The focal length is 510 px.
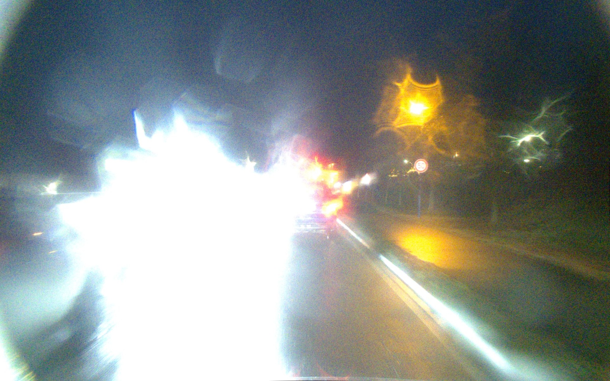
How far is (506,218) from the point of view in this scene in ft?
76.2

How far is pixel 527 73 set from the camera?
63.9 feet

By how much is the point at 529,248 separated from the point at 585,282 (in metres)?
4.55

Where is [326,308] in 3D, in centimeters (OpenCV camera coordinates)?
(23, 155, 688)

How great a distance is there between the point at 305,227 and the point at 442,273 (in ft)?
19.4

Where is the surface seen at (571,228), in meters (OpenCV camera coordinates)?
(8.69, 1.30, 17.09)

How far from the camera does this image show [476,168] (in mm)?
21404

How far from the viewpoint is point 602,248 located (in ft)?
43.9

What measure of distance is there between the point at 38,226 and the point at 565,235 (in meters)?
15.9

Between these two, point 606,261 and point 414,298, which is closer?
point 414,298

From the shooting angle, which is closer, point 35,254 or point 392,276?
point 35,254

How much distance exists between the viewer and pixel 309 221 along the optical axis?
13.7 metres

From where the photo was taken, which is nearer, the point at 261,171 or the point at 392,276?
the point at 392,276

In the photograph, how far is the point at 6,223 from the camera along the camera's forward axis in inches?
142

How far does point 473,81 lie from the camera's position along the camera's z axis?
20.0 m

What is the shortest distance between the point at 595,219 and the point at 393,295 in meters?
12.6

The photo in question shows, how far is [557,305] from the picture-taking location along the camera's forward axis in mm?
6341

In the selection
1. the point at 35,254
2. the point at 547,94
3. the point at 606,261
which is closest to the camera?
the point at 35,254

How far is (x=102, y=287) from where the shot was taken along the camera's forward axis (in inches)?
198

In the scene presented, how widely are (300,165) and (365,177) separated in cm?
5090

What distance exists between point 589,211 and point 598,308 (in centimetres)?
1348

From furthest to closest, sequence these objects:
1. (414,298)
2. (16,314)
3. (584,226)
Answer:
(584,226) > (414,298) > (16,314)

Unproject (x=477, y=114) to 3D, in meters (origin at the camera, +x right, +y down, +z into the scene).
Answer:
(6.61, -2.73, 20.22)
